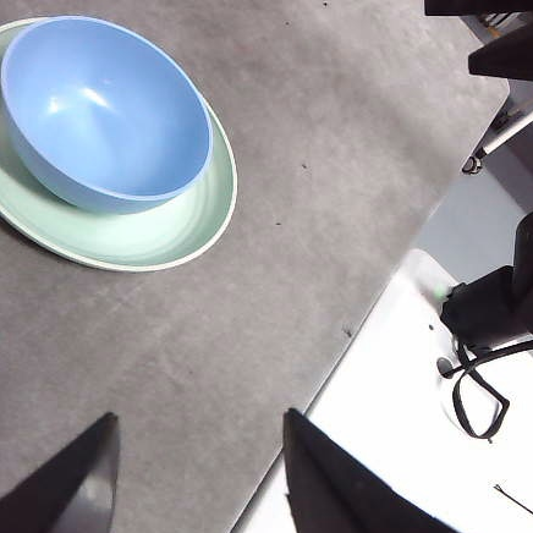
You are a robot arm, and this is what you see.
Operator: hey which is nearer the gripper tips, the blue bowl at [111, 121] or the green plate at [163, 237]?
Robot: the green plate
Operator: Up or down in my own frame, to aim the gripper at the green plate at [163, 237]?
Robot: down
